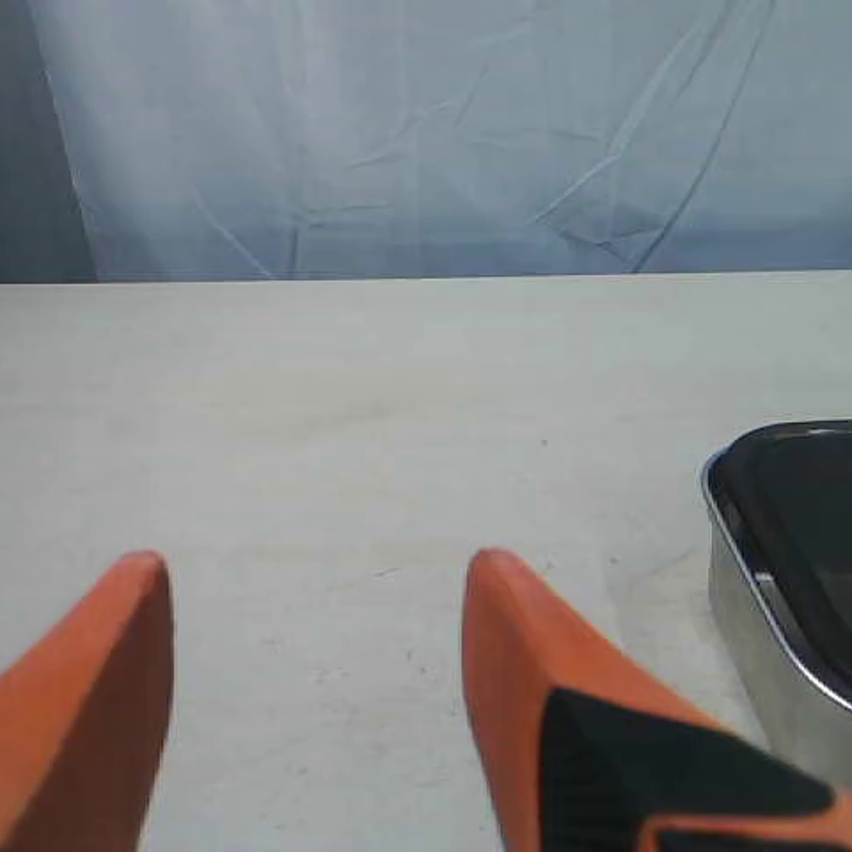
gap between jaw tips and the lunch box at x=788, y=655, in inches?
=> 8.2 in
